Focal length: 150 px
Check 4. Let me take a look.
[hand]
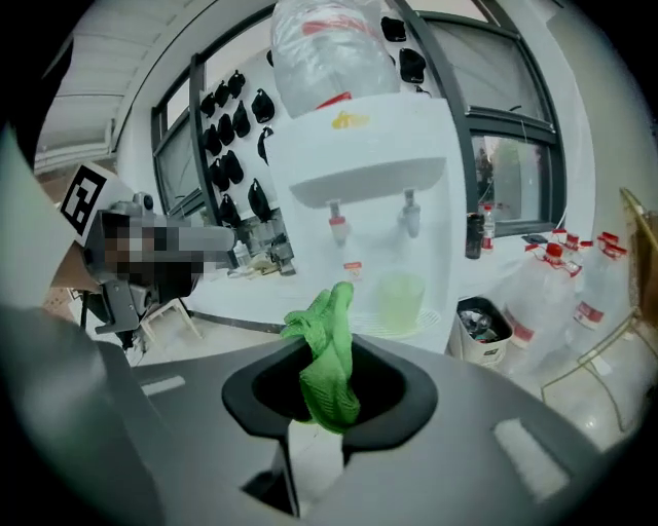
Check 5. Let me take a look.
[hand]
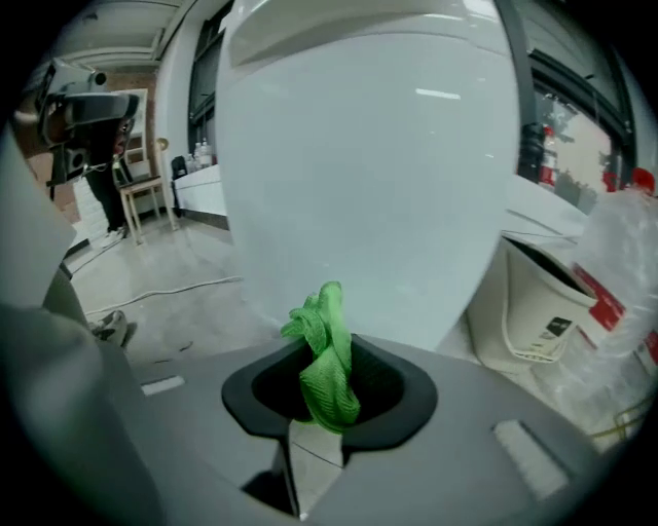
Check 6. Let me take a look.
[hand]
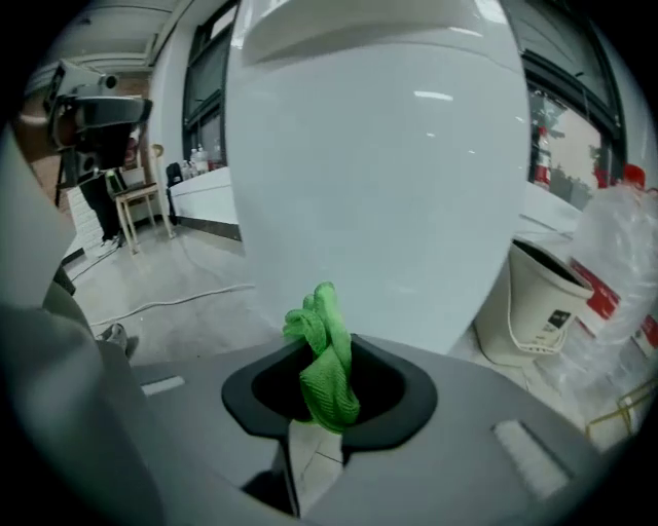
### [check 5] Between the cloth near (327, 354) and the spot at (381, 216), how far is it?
~10.0cm

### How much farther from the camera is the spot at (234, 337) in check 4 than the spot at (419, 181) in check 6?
85.3cm

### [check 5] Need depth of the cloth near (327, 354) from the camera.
~8.6cm

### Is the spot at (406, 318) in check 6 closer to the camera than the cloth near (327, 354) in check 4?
no

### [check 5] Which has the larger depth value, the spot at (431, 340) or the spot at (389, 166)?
the spot at (431, 340)

